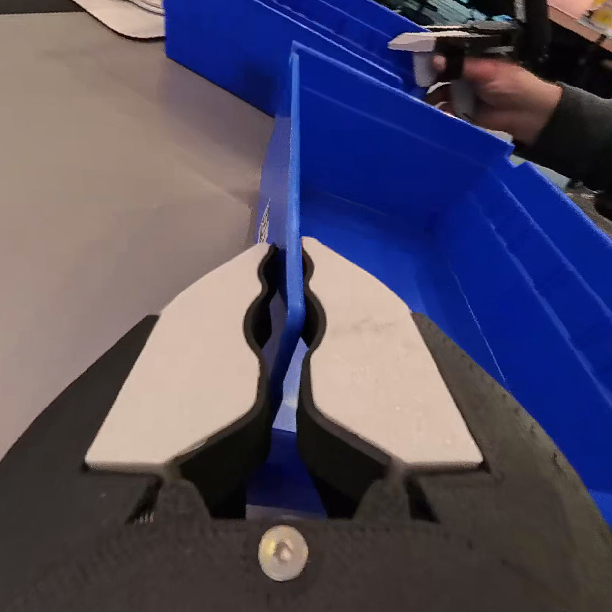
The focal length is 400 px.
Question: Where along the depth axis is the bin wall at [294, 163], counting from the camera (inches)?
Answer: I'd say 6 in.

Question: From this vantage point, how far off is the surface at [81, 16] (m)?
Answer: I'd estimate 0.43 m.

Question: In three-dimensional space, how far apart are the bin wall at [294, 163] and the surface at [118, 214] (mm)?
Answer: 184 mm or so.

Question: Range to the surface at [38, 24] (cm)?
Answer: About 39 cm.

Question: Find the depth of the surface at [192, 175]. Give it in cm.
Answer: Its depth is about 33 cm.

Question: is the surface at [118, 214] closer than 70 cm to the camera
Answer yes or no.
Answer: yes

